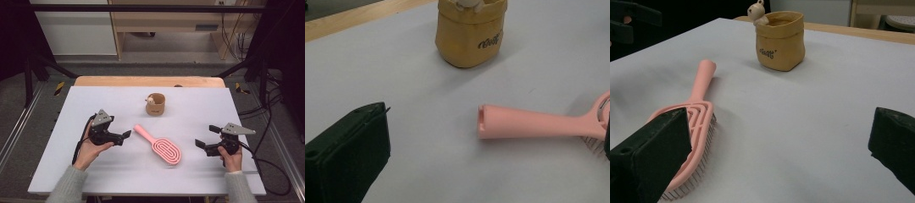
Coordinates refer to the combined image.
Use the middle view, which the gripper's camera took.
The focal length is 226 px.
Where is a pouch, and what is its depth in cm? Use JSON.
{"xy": [470, 24], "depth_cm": 23.5}
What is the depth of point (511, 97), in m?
0.250
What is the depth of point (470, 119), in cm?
22.6
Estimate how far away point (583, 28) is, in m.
0.361
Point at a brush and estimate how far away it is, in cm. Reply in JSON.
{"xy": [532, 123], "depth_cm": 19.3}
